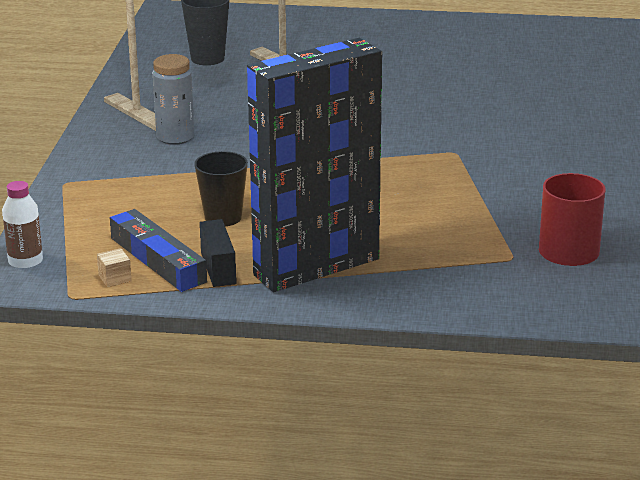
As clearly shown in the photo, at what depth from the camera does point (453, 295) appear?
87.51 inches

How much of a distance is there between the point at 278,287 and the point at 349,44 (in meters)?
0.352

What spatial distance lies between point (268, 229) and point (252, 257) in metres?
0.137

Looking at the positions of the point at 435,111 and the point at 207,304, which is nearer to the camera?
the point at 207,304

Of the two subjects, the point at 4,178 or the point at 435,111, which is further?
the point at 4,178

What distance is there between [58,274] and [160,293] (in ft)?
0.525

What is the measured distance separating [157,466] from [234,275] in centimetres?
93.8

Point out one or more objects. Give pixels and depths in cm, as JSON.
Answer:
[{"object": "cup", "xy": [222, 185], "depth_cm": 235.2}]

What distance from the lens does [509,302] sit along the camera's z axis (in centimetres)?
220.6

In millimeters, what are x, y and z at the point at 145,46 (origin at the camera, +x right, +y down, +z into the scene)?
(-331, -367, 3020)

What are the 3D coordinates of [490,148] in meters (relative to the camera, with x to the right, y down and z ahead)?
(0.281, -0.151, 2.629)

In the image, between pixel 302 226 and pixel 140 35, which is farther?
pixel 140 35

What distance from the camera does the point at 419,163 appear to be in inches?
101.51

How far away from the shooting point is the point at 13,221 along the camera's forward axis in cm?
225.9

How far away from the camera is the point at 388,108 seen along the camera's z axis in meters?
2.769

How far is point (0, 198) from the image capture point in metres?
4.045

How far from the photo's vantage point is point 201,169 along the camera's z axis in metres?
2.397

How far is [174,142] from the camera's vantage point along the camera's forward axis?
2.639 meters
